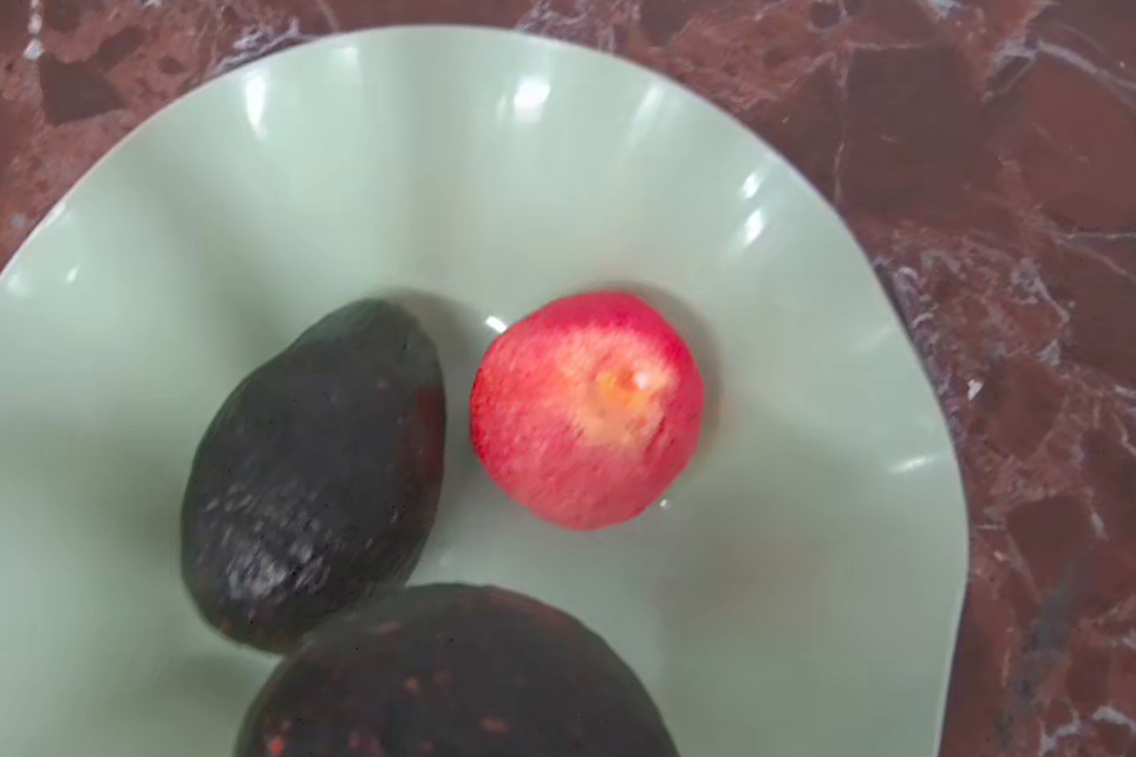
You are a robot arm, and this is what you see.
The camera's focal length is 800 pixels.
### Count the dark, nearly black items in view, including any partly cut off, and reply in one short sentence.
There are two dark items.

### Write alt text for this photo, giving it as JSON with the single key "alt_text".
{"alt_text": "A round pinkish-red fruit and dark avocado-like fruits in a glossy pale green dish on a reddish-brown marbled surface."}

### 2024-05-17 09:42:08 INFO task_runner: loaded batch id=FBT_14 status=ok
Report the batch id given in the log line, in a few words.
Batch id FBT_14

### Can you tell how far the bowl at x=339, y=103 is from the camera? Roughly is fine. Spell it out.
twenty centimetres

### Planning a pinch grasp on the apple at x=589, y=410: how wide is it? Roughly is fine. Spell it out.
six centimetres

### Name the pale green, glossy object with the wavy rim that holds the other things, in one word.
Bowl

